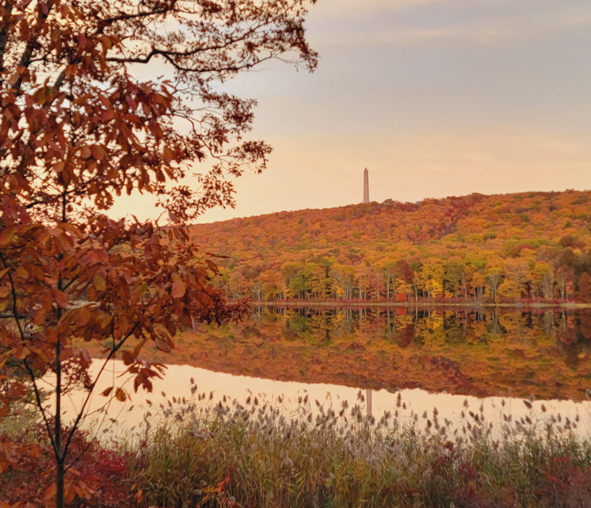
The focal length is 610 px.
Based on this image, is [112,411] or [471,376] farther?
[471,376]

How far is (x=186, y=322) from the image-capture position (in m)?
2.73

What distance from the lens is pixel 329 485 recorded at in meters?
6.45

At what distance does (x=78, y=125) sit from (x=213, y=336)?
127ft

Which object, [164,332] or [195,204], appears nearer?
[164,332]

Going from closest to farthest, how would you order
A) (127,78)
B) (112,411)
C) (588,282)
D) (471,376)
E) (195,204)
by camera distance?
(127,78) → (195,204) → (112,411) → (471,376) → (588,282)

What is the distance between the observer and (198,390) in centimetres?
1552

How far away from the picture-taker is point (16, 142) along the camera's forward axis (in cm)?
296

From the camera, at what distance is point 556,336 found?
33890mm

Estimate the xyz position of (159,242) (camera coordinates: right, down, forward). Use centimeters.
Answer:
(-64, -5, 294)

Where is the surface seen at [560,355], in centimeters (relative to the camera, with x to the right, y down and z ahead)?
(1105, 425, 2443)

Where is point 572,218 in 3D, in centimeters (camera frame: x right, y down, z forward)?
(3148, -409, 6755)

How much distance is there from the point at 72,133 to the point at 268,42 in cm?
434

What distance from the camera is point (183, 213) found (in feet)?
22.7

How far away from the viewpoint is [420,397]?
14.9m

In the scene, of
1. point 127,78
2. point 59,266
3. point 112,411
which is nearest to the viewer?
point 59,266

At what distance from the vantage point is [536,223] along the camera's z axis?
76941 mm

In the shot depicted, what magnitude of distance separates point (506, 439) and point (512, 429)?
30 centimetres

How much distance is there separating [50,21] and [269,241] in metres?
72.6

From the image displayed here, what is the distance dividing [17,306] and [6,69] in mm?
2970

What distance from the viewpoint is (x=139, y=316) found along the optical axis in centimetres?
270

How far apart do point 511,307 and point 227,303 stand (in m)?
73.7

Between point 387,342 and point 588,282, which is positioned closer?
point 387,342
